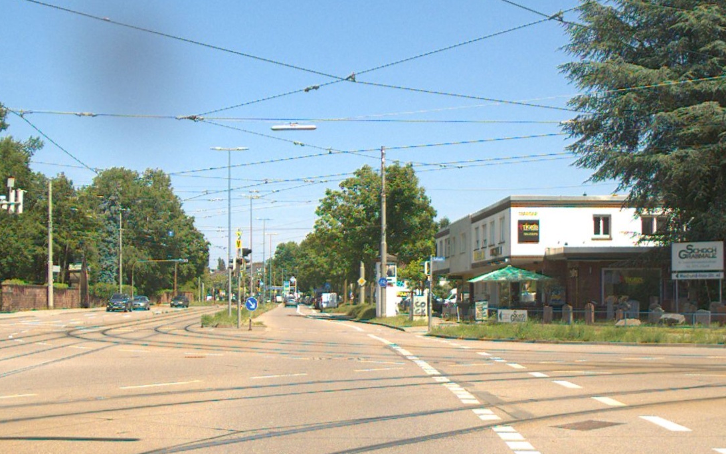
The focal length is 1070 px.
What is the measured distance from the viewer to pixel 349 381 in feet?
65.1

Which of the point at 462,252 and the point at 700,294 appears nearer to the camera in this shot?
the point at 700,294

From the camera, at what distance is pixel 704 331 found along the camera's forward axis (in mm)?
43094

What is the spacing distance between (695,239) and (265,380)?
114ft

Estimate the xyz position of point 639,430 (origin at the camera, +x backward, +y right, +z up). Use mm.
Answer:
(-12444, 3202, -2248)

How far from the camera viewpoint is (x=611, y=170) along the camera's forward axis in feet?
160

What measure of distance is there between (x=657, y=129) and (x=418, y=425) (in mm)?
37291

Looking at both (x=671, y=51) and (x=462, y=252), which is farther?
(x=462, y=252)

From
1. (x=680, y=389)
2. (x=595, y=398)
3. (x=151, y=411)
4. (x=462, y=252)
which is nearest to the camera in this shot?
(x=151, y=411)

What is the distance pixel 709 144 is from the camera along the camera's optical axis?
4606 cm

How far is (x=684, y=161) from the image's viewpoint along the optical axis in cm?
4685

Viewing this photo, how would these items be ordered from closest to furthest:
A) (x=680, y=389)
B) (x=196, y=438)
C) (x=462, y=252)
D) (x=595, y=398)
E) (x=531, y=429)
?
(x=196, y=438)
(x=531, y=429)
(x=595, y=398)
(x=680, y=389)
(x=462, y=252)

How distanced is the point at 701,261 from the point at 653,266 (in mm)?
10307

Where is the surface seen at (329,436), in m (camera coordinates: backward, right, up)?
(-11.82, -0.37, -2.21)

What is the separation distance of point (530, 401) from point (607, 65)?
34358mm

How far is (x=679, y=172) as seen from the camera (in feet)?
154

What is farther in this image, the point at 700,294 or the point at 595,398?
the point at 700,294

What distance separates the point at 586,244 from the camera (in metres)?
62.8

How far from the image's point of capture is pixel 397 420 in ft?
44.3

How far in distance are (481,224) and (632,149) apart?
2084 cm

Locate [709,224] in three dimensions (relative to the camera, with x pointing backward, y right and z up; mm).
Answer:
(-49626, 15783, 109)

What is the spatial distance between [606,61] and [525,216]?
52.3ft

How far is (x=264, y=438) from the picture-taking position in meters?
11.8
